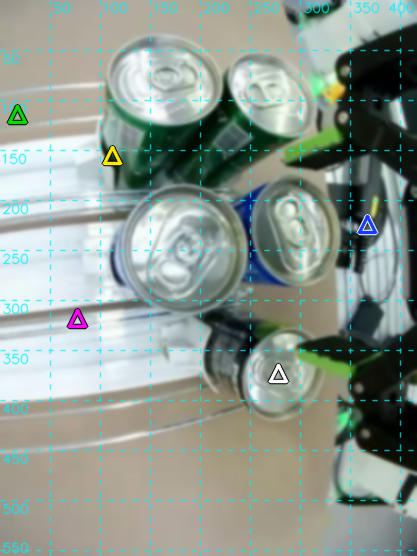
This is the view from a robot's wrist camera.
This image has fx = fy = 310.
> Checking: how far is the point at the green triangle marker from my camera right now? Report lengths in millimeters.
209 millimetres
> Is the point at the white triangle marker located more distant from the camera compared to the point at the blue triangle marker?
no
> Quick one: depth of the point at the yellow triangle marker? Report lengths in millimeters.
177 millimetres
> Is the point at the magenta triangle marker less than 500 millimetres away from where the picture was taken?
yes
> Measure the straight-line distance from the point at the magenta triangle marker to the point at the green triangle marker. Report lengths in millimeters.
188 millimetres
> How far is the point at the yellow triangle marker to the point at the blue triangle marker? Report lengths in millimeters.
446 millimetres
